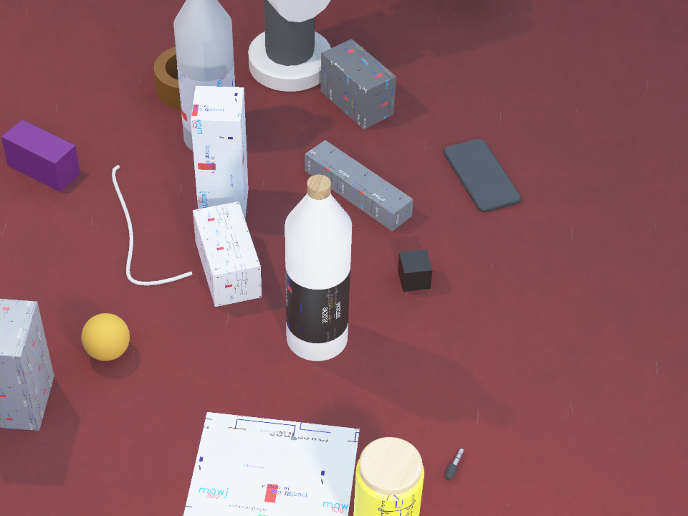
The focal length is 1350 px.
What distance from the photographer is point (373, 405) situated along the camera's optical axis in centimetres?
185.9

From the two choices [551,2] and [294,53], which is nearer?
[294,53]

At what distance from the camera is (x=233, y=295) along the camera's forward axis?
1.96m

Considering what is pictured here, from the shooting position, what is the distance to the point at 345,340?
1914 millimetres

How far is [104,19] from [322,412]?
94.1 cm

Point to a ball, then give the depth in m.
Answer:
[105,337], 1.853 m

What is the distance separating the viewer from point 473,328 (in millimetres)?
1954

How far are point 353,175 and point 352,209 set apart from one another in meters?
0.05

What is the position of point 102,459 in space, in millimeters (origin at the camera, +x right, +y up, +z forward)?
(-321, -268, 1789)

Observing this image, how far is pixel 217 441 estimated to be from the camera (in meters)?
1.81

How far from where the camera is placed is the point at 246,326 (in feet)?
6.39

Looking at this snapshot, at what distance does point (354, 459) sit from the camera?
1.80 meters

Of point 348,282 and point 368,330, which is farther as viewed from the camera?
point 368,330

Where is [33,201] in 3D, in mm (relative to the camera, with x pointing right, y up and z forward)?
(-486, 89, 2107)

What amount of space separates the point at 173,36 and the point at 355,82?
39.4 cm

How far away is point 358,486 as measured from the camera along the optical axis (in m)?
1.62

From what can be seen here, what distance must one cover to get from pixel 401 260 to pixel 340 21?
62.3 cm

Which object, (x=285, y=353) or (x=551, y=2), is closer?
(x=285, y=353)
